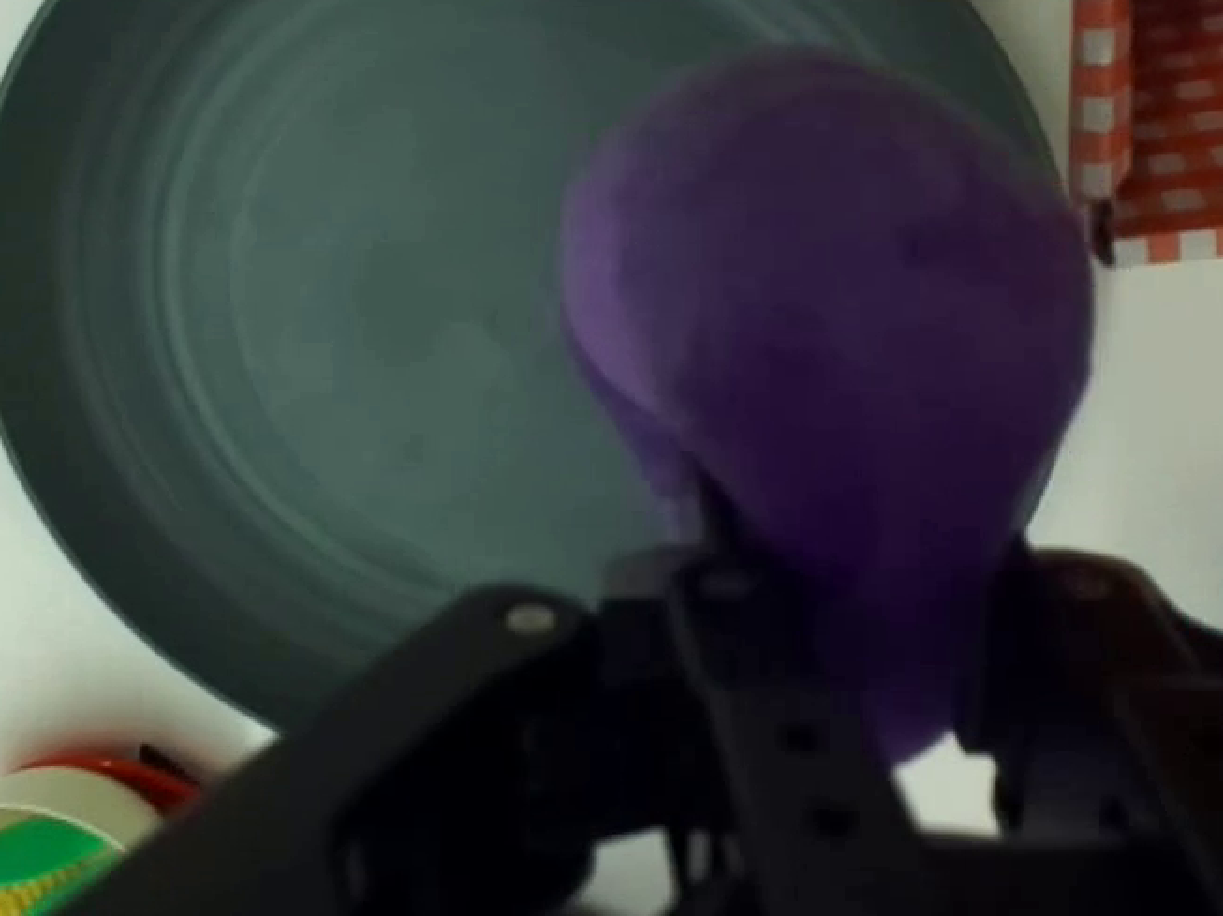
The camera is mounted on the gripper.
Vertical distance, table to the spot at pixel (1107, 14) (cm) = 8.8
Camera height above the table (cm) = 31.7
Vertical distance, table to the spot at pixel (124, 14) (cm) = 2.2
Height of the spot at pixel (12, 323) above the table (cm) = 2.7
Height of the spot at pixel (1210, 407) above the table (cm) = 0.0
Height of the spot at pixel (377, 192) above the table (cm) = 0.0
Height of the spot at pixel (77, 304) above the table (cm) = 1.7
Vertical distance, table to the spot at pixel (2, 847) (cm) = 4.0
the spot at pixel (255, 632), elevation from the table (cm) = 2.4
